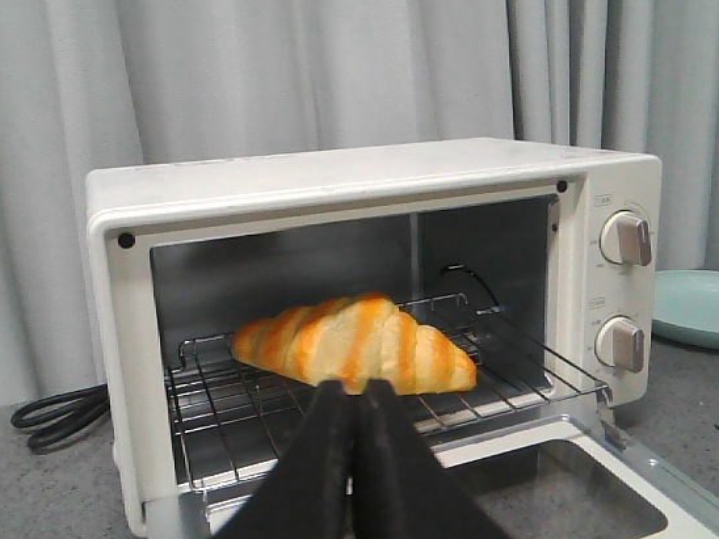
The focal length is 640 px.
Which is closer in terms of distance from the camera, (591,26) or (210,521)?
(210,521)

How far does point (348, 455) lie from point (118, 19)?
22.81 inches

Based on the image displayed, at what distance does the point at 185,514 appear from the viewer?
0.36 m

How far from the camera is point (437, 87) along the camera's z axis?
2.320ft

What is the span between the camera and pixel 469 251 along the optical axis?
1.764 ft

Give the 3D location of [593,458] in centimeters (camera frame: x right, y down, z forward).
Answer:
(14.0, 11.3, 39.7)

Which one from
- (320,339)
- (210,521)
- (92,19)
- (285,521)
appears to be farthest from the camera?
(92,19)

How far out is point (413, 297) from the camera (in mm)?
618

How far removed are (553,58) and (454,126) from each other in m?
0.14

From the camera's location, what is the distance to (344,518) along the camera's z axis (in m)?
0.08

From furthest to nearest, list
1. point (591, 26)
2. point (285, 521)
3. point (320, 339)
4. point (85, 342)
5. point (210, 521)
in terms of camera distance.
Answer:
point (591, 26), point (85, 342), point (320, 339), point (210, 521), point (285, 521)

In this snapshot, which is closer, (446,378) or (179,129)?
(446,378)

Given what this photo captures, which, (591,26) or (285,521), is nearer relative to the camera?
(285,521)

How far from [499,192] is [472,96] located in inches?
14.43

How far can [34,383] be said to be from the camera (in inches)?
23.78

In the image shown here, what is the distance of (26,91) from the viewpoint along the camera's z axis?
21.35 inches

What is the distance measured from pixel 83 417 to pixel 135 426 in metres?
0.23

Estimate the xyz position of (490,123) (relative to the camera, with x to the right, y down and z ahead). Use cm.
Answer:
(14.9, -16.7, 73.6)

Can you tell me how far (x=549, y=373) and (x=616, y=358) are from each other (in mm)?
45

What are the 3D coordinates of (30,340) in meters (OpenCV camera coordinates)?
(-0.301, 0.064, 0.597)

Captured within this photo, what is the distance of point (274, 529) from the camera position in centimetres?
7.0

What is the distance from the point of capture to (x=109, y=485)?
463 mm

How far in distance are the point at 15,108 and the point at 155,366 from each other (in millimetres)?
329
